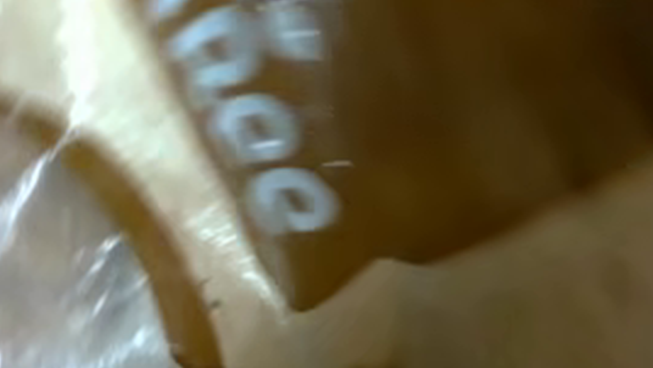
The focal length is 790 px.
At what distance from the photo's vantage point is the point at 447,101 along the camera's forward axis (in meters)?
0.097

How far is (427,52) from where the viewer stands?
9.7 cm

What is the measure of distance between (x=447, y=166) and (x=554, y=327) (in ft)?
0.073

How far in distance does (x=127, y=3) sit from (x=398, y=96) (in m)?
0.041

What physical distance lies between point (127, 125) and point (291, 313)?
0.035m

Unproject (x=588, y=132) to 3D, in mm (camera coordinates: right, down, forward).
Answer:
(30, -6, 91)

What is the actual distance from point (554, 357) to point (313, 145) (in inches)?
1.51

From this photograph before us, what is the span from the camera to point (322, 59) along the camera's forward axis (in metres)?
0.100

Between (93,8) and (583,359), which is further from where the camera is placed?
(93,8)

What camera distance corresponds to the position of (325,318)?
0.332 ft

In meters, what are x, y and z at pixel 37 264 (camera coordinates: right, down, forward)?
(-0.042, 0.012, 0.115)

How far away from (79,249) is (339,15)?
5.0 centimetres

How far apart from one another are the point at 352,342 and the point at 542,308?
23 mm

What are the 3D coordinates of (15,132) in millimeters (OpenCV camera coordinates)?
(-47, -8, 117)

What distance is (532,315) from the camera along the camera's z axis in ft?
0.304

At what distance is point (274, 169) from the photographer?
10.3 centimetres

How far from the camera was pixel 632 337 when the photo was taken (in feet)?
0.290

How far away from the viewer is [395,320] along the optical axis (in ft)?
0.322

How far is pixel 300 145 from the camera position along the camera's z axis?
0.334ft
